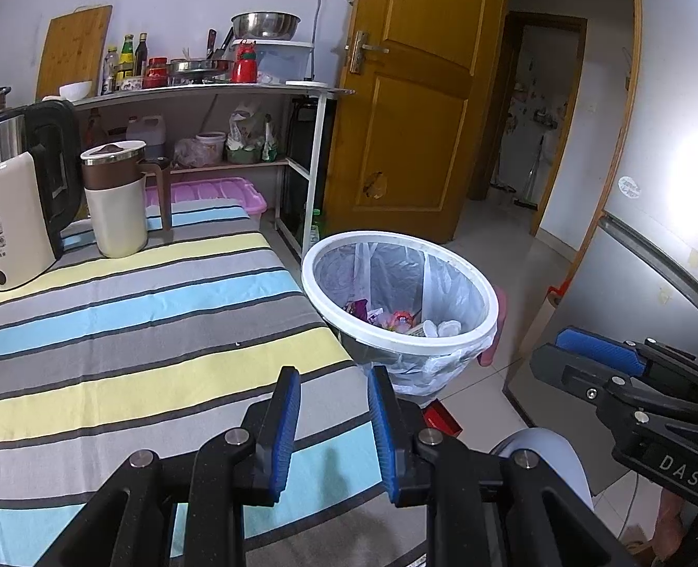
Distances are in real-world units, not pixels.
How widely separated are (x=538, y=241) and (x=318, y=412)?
265.3cm

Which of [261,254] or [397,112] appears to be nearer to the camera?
[261,254]

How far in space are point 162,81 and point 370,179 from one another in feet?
3.171

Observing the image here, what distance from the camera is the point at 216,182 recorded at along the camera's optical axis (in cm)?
115.5

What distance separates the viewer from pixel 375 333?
28.8 centimetres

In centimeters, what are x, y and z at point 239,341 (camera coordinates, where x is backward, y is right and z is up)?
(-26.3, -9.4, -5.0)

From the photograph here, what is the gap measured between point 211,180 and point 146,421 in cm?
120.4

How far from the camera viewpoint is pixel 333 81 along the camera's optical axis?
4.313 feet

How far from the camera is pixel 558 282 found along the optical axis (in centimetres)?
172.3

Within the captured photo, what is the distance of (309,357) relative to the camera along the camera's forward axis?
261 mm

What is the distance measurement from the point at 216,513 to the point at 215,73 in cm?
112.1

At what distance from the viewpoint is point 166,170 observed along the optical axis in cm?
31.2

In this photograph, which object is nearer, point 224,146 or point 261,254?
point 261,254

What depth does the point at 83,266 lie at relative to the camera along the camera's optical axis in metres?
0.303

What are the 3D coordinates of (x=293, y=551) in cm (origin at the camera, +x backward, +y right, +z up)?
(-12.9, -2.9, -14.8)

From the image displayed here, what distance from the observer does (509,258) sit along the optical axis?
185.5 centimetres

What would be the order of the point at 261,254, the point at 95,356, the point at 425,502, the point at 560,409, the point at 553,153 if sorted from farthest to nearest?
the point at 553,153, the point at 560,409, the point at 261,254, the point at 95,356, the point at 425,502

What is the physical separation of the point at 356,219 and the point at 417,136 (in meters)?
0.482

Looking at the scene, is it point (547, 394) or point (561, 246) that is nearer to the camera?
point (547, 394)

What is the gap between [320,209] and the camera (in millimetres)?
1353

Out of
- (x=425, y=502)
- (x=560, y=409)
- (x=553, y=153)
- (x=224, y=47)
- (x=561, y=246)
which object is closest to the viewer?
(x=425, y=502)

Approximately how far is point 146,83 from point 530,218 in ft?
10.892

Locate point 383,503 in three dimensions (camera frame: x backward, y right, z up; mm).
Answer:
(-163, 23, -135)
